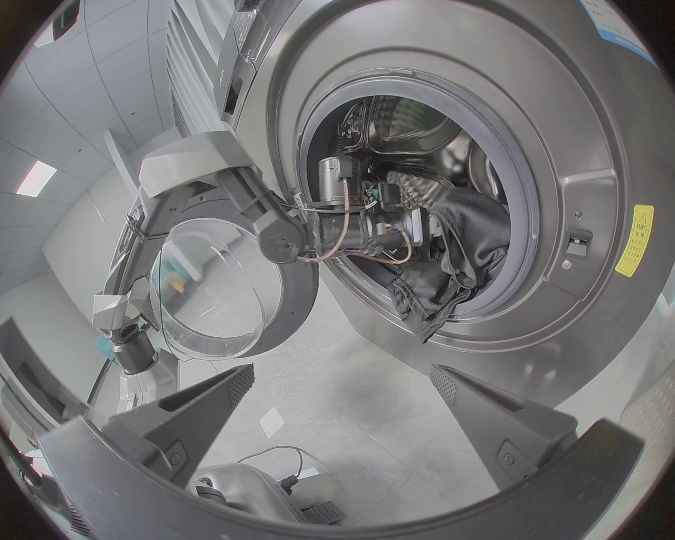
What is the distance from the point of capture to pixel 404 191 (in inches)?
19.46

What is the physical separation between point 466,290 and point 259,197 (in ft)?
0.925

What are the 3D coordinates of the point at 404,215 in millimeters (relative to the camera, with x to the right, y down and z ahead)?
(84, -68, 225)

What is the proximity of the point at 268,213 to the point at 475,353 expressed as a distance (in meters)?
0.344

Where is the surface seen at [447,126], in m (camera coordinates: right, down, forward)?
(0.217, -0.286, 0.286)

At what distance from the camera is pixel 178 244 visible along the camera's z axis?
0.994 feet

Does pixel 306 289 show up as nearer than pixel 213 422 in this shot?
No

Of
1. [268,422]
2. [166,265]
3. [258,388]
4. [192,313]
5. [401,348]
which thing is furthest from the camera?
[258,388]

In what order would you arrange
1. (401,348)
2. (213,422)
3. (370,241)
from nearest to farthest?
(213,422), (370,241), (401,348)

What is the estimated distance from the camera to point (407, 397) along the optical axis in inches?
17.45

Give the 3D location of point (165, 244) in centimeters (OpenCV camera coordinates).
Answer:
(-33.8, -5.2, 28.9)

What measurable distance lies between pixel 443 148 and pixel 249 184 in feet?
1.254

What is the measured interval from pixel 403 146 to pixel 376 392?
0.676 meters

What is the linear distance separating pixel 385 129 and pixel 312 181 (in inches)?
11.65

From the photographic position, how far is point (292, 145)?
24.2 centimetres

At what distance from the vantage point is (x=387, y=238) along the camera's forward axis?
22.2 cm

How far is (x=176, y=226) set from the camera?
284 mm

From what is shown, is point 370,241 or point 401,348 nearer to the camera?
point 370,241

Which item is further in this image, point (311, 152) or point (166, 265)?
point (166, 265)

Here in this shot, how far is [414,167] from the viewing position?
0.416 meters

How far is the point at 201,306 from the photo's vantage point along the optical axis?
1.216 feet

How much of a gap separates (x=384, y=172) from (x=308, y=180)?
1.052 feet

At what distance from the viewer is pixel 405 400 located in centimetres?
43.9
